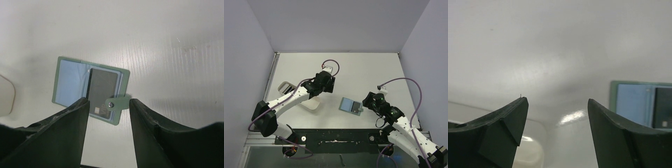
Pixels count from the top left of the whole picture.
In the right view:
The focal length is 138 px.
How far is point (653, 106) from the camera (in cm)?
28.3
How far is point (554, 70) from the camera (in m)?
0.286
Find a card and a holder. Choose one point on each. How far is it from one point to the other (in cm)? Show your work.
Card: at (663, 106), depth ~ 28.3 cm
Holder: at (633, 105), depth ~ 28.5 cm
Gap across the image ~ 6.2 cm
Depth gap = 28.5 - 28.3 = 0.2 cm
Straight-line distance = sqrt(gap across the image**2 + depth gap**2) = sqrt(6.2**2 + 0.2**2) = 6.2 cm
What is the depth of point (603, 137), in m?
0.096
